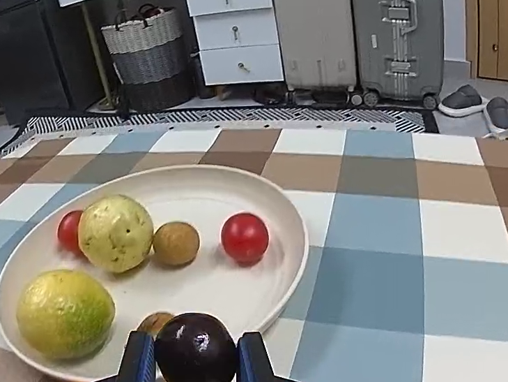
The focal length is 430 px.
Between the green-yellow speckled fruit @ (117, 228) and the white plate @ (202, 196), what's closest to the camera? It looks like the green-yellow speckled fruit is nearer.
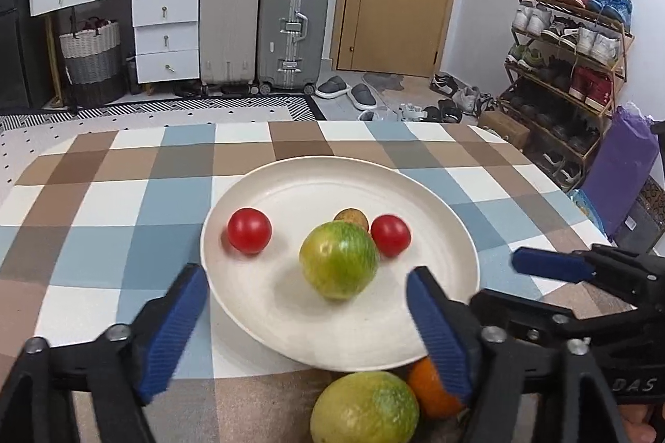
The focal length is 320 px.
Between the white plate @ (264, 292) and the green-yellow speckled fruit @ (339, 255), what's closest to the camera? It looks like the green-yellow speckled fruit is nearer.
